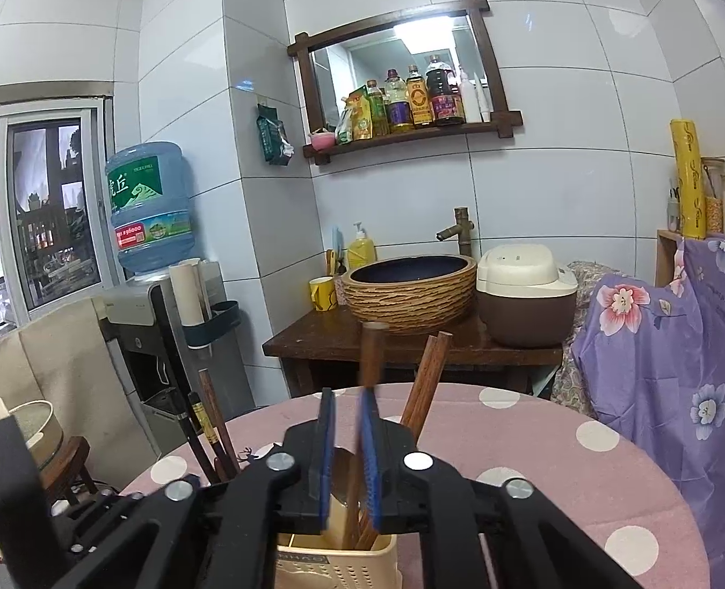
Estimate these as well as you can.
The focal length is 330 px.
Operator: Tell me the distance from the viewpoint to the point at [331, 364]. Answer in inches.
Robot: ~38.5 in.
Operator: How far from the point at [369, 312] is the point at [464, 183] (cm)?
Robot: ~56.8 cm.
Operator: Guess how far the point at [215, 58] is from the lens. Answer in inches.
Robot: ~30.1 in.
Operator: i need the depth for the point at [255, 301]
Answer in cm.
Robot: ~96.5 cm.
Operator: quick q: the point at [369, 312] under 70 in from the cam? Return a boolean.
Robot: True
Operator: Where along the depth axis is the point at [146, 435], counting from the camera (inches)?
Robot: ~37.6 in.
